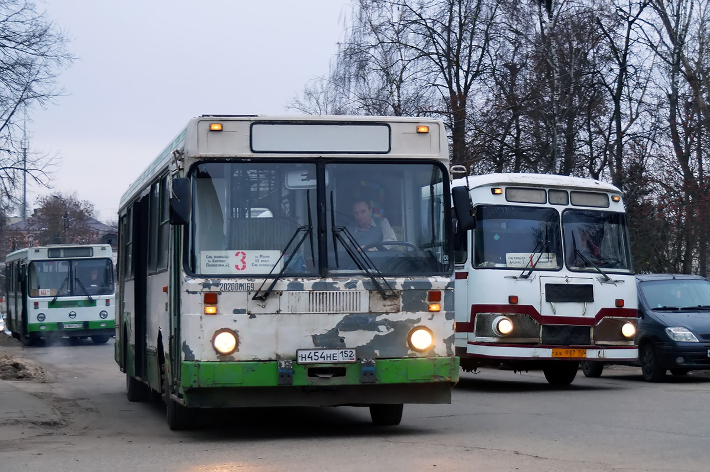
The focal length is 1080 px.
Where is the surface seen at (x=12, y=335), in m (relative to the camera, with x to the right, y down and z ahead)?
(-13.27, 3.83, 41.66)

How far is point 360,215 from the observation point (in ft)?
32.1

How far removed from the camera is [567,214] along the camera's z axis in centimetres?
1548

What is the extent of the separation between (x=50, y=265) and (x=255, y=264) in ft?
83.4

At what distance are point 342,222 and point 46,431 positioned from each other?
418 centimetres

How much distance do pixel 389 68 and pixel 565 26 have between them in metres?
6.00

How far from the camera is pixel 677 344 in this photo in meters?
16.8

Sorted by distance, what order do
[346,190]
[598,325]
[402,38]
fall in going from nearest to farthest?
[346,190] → [598,325] → [402,38]

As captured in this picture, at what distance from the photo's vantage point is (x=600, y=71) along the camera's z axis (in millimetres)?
30562

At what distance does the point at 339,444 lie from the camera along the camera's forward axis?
9438mm

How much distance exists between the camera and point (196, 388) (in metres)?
9.60

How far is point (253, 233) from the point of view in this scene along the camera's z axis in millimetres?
9641

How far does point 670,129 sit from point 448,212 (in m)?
20.6

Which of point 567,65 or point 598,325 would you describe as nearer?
point 598,325

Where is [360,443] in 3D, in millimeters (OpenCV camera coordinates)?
(44, 1823, 9438)

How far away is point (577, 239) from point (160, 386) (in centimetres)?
683

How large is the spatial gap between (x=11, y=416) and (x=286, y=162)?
4.86 m

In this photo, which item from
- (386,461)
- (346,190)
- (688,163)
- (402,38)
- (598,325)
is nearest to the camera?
(386,461)

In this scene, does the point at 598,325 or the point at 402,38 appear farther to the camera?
the point at 402,38

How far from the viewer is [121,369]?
1611cm

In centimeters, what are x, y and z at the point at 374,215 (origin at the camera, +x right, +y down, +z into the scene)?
(18, -19, 981)

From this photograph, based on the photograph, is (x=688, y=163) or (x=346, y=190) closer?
(x=346, y=190)

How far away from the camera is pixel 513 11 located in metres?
32.7
